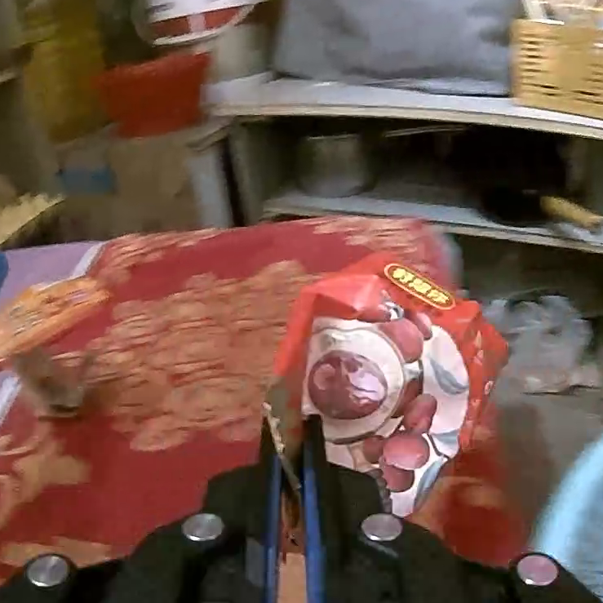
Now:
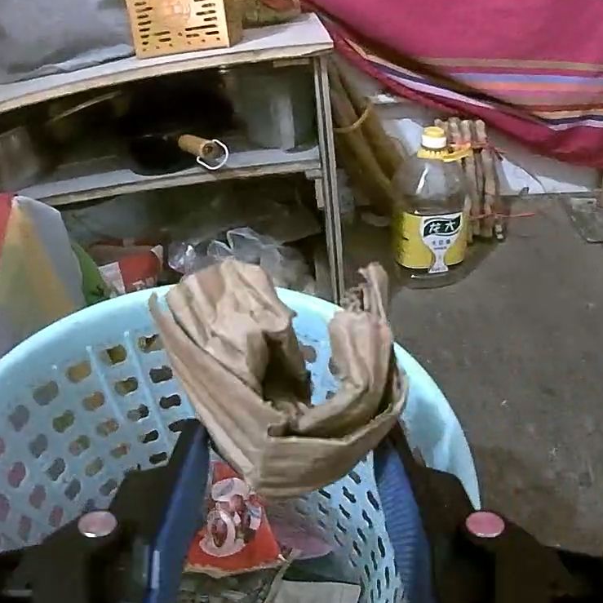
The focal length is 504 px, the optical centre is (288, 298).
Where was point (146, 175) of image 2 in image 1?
[491, 222]
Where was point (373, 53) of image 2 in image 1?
out of view
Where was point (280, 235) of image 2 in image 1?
[578, 308]
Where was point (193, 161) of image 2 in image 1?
[548, 224]
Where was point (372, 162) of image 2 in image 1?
out of view
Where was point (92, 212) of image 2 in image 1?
hidden
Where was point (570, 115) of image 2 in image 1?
out of view
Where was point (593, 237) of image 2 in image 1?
out of view
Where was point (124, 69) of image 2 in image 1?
[509, 113]
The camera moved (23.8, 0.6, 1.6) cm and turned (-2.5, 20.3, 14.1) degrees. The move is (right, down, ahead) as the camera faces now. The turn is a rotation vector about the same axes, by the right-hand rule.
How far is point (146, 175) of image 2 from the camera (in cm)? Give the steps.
In image 1: (491, 222)
Lens distortion: too large to triangulate
Depth ~ 78.8 cm
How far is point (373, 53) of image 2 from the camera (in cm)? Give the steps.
In image 1: out of view, so can't triangulate
Depth ~ 99.1 cm
